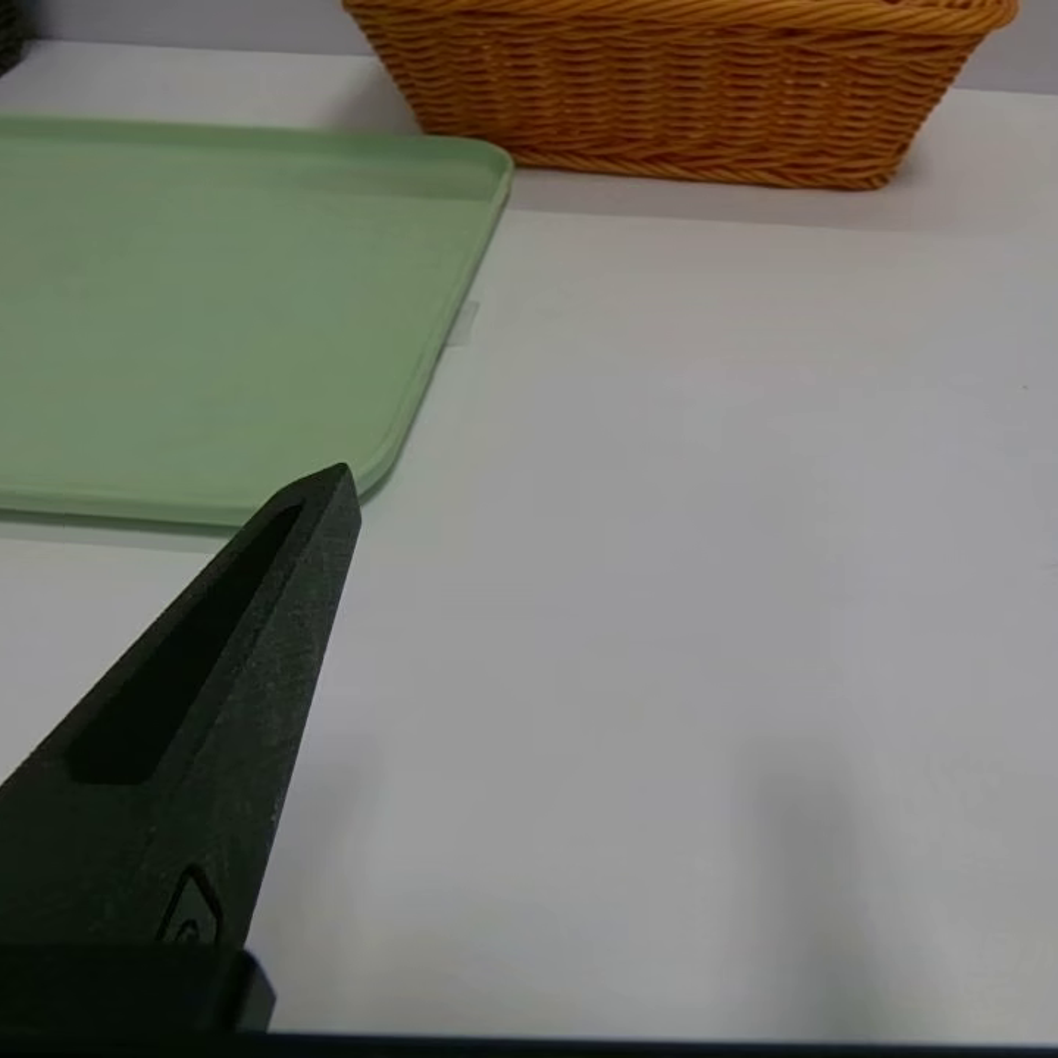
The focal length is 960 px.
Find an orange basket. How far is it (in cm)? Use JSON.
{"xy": [776, 93], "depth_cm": 40.6}
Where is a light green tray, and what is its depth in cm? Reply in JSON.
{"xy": [58, 318], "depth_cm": 34.0}
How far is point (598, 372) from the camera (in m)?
0.327
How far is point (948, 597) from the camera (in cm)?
25.3
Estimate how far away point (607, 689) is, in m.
0.227
